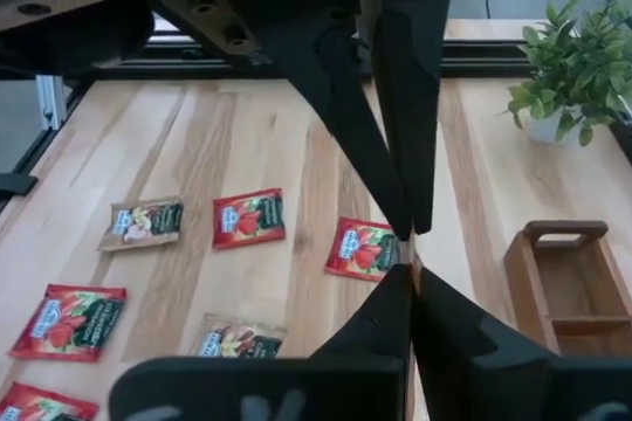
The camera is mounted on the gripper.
1. Image question: is the red tea sachet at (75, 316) up or down from the beige packet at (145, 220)?
Down
2. In camera terms, the target is the red tea sachet at (75, 316): what left/right, up/down and forward/back move should the potted plant at (598, 63) make to get there? Give it in centimetres.
48.6cm left; 23.9cm down; 4.2cm back
3. Is the beige packet under 13cm across? (Y/N)
Y
4. To bring the beige packet to the potted plant, is the motion to the right or to the left in the image?
Right
